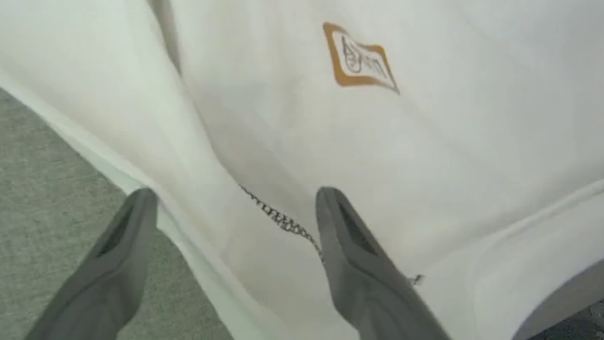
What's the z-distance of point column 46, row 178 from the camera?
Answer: Approximately 116 millimetres
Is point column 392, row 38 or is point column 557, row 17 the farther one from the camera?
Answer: Point column 557, row 17
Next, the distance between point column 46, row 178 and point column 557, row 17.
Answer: Approximately 221 millimetres
